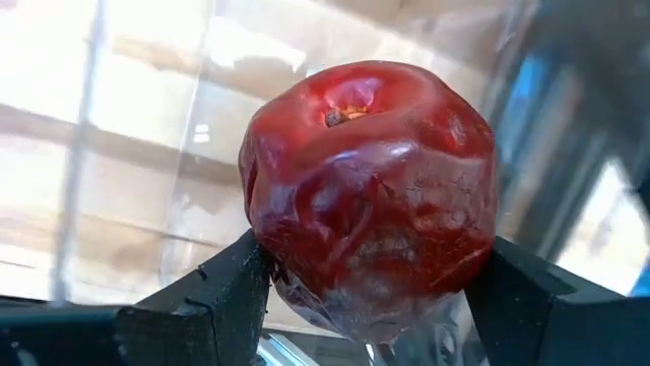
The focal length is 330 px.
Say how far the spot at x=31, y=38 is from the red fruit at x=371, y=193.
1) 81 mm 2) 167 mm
2
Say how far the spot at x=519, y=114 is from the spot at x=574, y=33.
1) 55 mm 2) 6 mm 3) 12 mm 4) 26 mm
1
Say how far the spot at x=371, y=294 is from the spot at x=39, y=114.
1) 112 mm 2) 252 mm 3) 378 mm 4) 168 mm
4
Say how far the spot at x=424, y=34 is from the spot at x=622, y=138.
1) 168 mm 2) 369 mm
1
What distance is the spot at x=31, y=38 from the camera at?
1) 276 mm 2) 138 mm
2
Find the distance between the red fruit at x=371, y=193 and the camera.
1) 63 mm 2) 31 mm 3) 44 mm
1
